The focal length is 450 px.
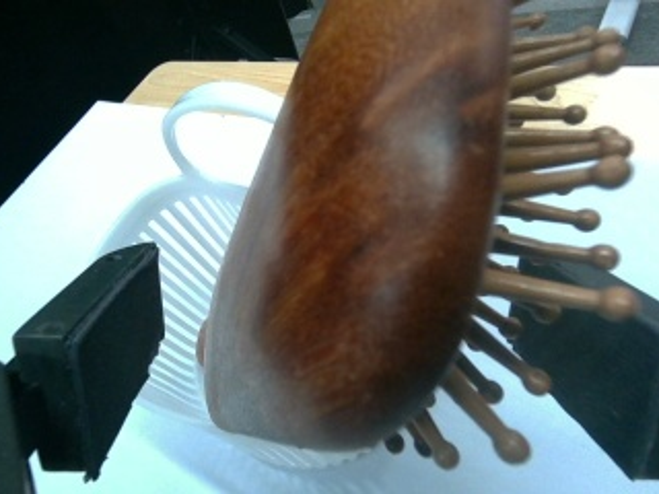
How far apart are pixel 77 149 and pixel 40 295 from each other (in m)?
0.18

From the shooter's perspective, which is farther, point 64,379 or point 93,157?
point 93,157

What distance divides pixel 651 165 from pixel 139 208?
0.853ft

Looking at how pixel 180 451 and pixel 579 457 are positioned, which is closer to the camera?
pixel 579 457

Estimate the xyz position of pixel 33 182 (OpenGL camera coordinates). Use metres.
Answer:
(-0.302, 0.066, -0.432)

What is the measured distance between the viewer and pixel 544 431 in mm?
189

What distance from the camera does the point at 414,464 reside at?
0.20 metres

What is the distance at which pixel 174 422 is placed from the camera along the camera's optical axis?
0.24 m

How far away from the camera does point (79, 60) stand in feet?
3.63

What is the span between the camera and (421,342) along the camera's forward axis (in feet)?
0.11

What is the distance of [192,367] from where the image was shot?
0.738 ft

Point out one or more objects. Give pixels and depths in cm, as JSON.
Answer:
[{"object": "wooden hairbrush", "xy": [373, 206], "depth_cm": 3.7}]

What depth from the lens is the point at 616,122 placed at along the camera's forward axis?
0.939 ft

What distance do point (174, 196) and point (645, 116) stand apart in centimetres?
27.9

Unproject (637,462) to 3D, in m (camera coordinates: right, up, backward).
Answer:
(0.044, -0.031, -0.068)

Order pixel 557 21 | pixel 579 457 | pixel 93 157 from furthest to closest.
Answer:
pixel 557 21 → pixel 93 157 → pixel 579 457

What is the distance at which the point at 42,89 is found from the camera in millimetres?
1041

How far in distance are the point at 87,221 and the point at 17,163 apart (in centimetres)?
89.0
